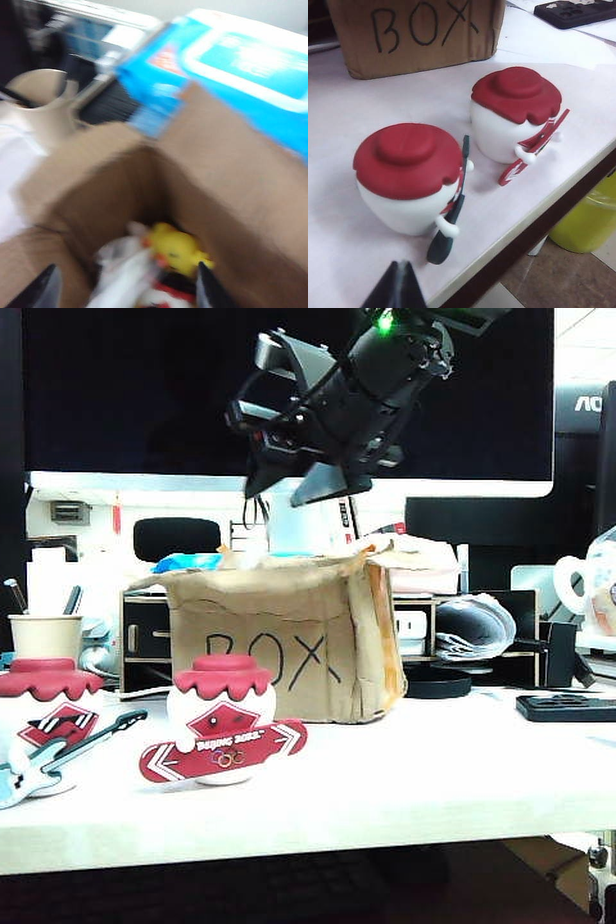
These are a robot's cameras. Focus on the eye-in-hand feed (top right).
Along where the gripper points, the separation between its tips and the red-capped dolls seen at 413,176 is 6.7 centimeters.
